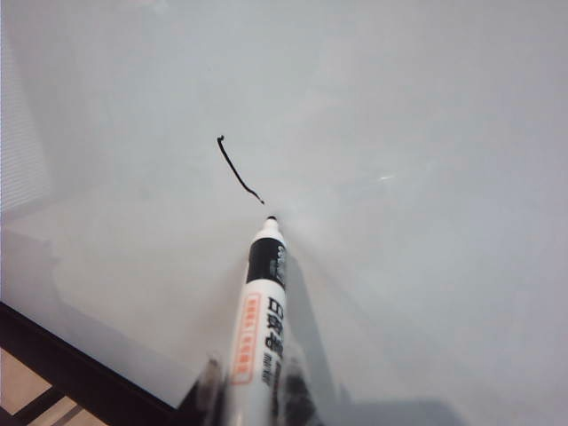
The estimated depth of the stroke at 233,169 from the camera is 0.191 m.
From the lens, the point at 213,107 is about 0.183 m away.
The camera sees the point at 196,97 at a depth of 0.186 m.
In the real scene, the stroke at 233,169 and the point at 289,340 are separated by 0.096 m, point to point.
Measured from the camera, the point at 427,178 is 0.141 m away.
